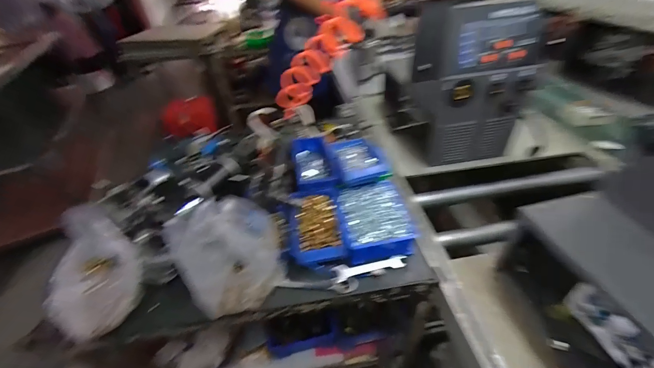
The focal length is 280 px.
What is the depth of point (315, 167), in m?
0.721
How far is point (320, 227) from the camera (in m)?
0.640
